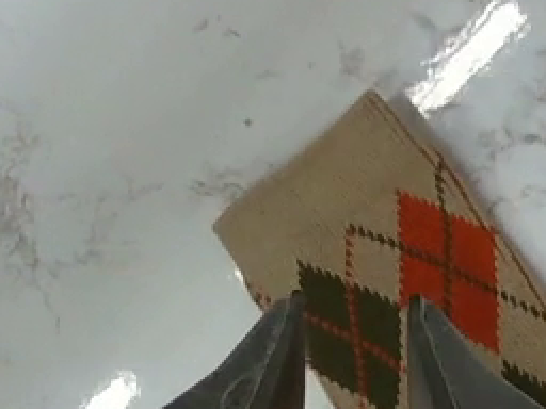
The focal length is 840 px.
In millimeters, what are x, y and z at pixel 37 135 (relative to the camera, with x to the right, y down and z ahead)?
(-82, -24, 302)

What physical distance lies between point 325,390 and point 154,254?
74mm

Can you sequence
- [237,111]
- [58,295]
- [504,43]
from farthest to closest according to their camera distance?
[58,295]
[237,111]
[504,43]

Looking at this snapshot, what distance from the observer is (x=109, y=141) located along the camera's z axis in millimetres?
289

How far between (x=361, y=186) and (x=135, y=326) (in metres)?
0.097

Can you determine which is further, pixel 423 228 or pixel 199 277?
pixel 199 277

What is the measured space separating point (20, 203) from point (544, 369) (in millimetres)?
191

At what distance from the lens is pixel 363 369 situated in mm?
249

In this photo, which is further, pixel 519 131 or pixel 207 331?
pixel 207 331

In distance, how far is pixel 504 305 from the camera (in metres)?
0.229

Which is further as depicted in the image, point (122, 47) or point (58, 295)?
point (58, 295)

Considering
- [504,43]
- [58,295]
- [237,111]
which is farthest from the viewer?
[58,295]

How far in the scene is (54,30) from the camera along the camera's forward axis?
295 mm

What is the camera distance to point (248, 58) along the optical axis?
0.264 metres

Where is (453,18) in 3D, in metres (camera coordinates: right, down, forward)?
(0.051, -0.053, 0.234)

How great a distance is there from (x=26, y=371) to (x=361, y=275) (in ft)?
0.455

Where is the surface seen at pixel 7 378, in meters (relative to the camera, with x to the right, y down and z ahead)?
(-0.097, 0.064, 0.318)

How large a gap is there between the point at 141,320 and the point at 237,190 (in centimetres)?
5.9

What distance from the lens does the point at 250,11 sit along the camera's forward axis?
0.262 meters

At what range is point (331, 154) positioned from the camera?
251 millimetres

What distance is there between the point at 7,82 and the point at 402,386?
0.175 metres

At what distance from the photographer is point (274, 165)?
0.862ft

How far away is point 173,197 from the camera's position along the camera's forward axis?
0.918ft
